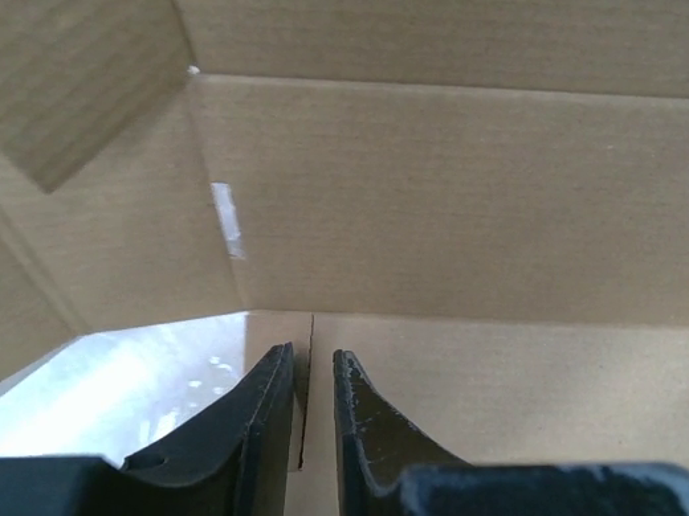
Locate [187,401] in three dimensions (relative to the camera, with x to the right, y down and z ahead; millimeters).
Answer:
(-51, 46, 164)

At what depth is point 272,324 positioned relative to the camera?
0.562ft

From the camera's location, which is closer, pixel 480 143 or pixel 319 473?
pixel 480 143

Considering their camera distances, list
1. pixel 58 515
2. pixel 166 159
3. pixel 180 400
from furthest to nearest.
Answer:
pixel 180 400 > pixel 166 159 > pixel 58 515

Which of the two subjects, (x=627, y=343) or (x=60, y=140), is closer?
(x=60, y=140)

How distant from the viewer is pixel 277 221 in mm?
136

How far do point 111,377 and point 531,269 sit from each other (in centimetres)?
13.5

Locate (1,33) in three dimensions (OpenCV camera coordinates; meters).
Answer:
(-0.051, -0.034, 0.078)

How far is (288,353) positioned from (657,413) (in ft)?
0.40

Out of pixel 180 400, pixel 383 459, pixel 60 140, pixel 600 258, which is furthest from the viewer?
pixel 180 400

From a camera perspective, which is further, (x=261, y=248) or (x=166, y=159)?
(x=261, y=248)

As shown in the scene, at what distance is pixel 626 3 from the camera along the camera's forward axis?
88mm

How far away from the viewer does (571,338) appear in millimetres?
173

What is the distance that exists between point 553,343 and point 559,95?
0.318 ft

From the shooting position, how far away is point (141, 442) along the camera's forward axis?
16.1 centimetres

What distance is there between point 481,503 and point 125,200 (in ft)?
0.39

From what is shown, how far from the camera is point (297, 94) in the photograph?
0.341 ft

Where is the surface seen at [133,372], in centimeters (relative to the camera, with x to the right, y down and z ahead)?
(-6.9, 3.7, 16.5)

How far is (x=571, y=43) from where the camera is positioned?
0.307ft

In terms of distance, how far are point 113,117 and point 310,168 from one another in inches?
1.68

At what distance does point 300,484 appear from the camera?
154 millimetres

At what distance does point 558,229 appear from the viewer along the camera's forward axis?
13.5 centimetres
